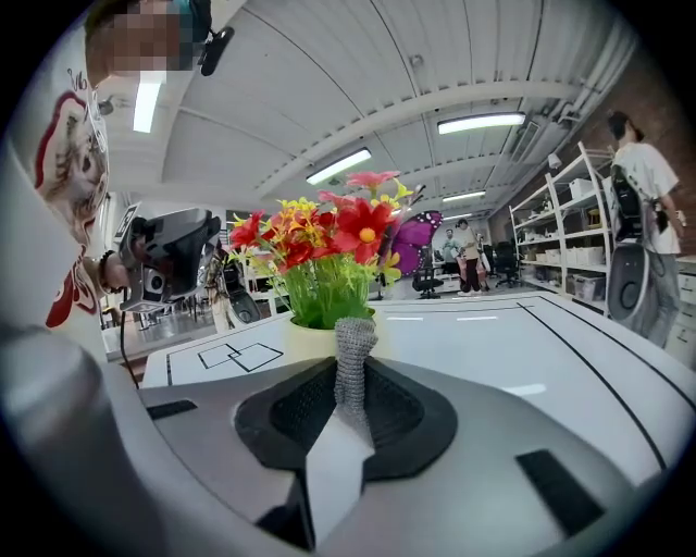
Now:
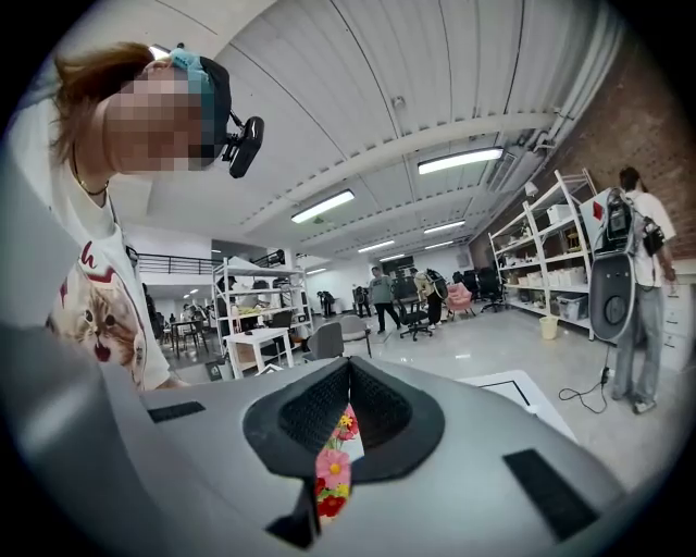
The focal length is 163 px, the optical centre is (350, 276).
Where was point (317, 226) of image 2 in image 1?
[332, 188]
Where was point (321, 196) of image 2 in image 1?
[337, 155]
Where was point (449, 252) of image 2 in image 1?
[467, 226]
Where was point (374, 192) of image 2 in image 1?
[392, 152]
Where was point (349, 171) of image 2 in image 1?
[366, 129]
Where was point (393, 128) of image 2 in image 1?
[411, 87]
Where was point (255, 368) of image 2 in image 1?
hidden
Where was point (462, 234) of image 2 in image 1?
[482, 207]
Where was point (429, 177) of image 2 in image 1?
[449, 139]
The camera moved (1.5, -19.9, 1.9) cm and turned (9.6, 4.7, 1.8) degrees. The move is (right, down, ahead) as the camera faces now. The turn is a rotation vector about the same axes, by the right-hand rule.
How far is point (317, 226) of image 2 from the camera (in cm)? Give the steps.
Match in image 1: (332, 188)
Lens distortion: small
Without the rotation = (332, 188) rotated by (-9.6, -4.7, -1.8) degrees = (318, 221)
Disparity in y = 221 − 226 = -5 px, too small to triangulate
Depth ≈ 409.4 cm
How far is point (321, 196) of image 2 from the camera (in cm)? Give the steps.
Match in image 1: (337, 155)
Lens distortion: too large to triangulate
Depth ≈ 284.5 cm
